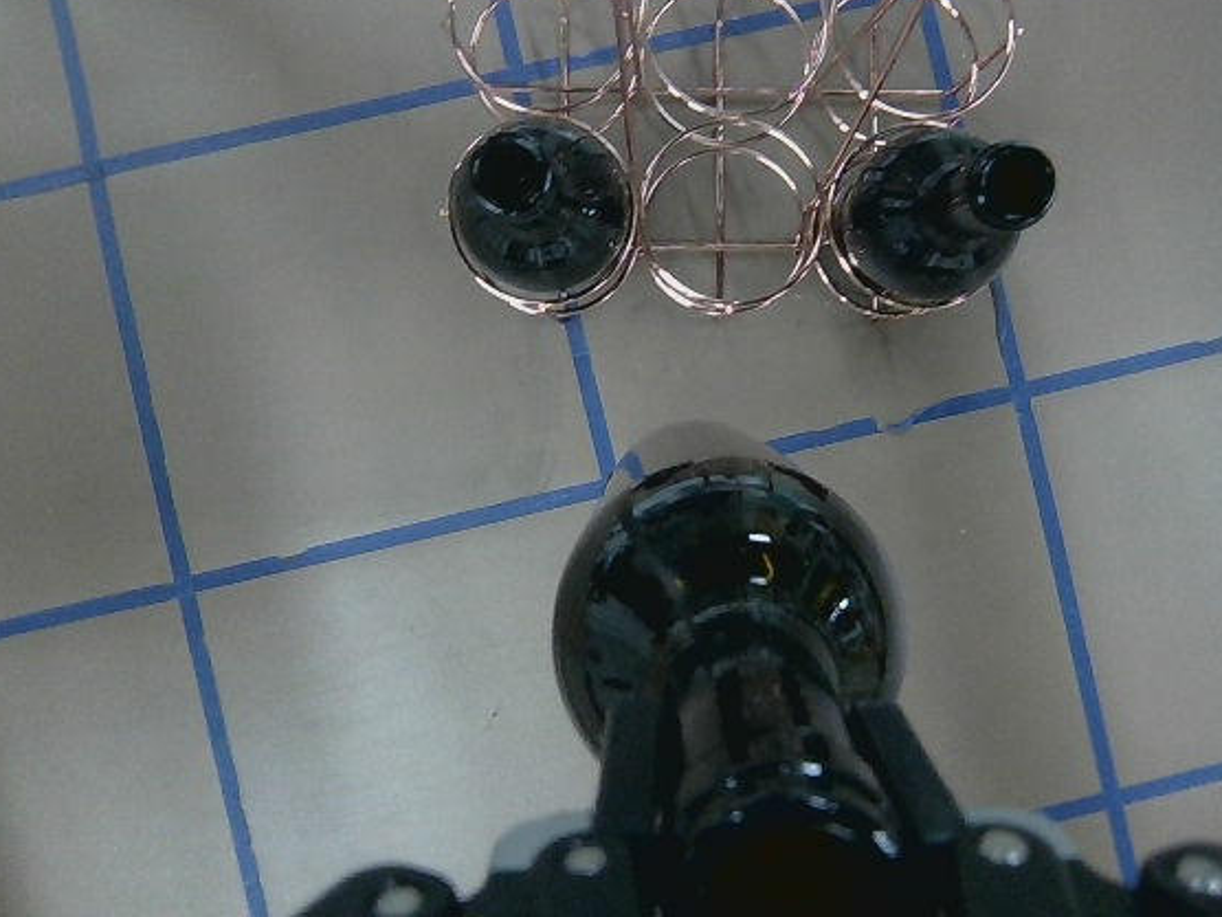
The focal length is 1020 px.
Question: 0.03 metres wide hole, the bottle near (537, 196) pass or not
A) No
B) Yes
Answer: A

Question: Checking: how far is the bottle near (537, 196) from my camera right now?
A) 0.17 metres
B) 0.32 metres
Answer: B

